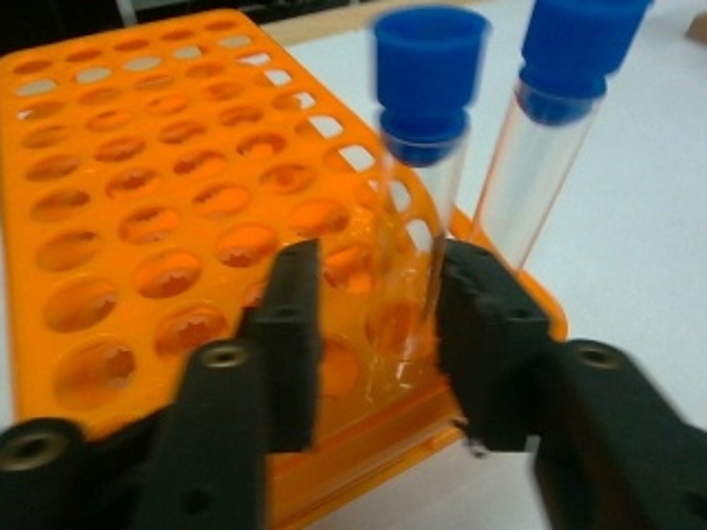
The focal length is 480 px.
Relative to point x=416, y=36, point x=686, y=305 is further back by 11.4 cm.
Relative to point x=546, y=82, point x=350, y=82 is further back by 22.4 cm.
The z-distance from the camera to the blue cap located at x=427, y=122 is 7.2 cm.
